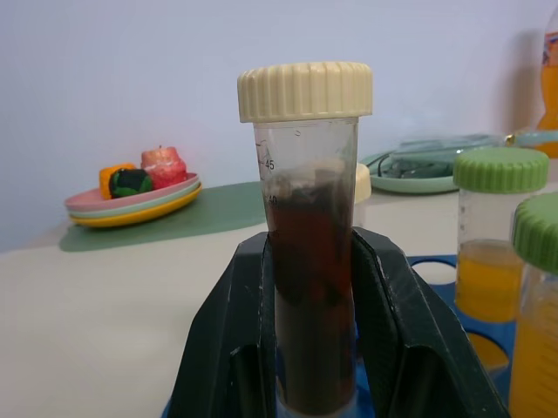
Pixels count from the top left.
Prompt: Along the viewing direction, how far away is the surface at (314, 65)?
Response: 74 millimeters

Prompt: Is it more than 400 millimeters from the camera to the surface at (171, 150)?
Response: yes

Prompt: Is the cream cap at pixel (305, 92) in excess of 40 millimeters from the lens?
Response: yes

Prompt: From the camera, how far is the surface at (382, 150)?
Response: 618 millimeters

Prompt: At what distance from the camera does the surface at (178, 187) appear?
Response: 513 millimeters

Prompt: Estimate the distance between the camera and the surface at (304, 184).
Response: 84 millimeters

